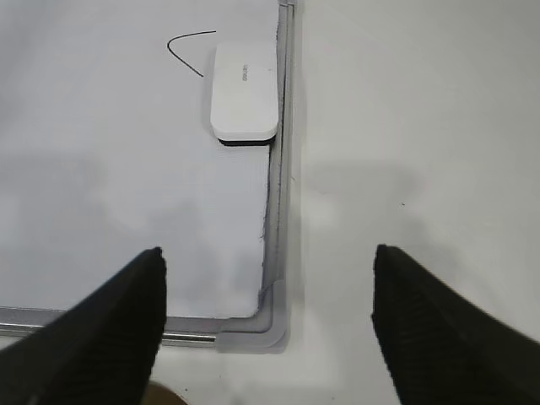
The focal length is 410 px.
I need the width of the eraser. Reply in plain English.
To grasp the eraser, the gripper must open about 61 mm.
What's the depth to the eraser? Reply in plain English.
Relative to the camera, the eraser sits at a depth of 396 mm.
